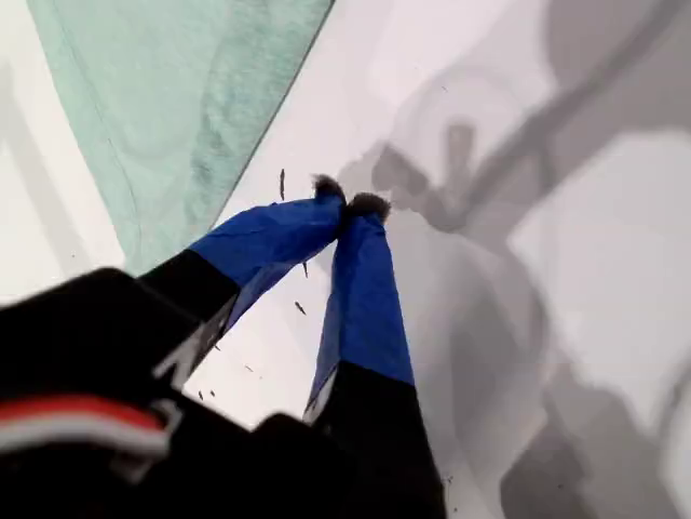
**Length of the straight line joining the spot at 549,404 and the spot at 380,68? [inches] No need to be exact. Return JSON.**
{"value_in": 4}

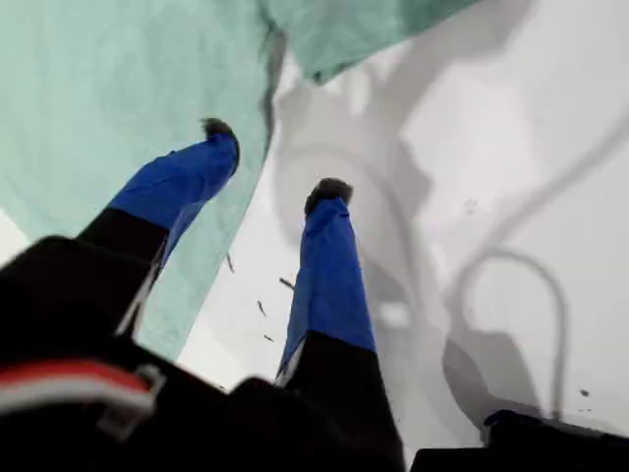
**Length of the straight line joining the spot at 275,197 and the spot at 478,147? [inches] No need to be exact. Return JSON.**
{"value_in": 4}

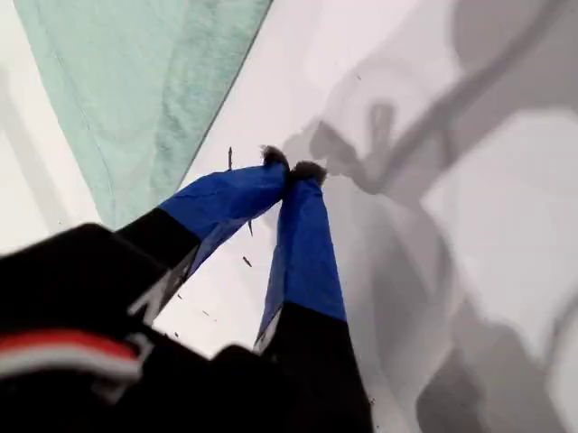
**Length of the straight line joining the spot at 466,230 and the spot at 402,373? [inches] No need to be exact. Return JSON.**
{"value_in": 3}

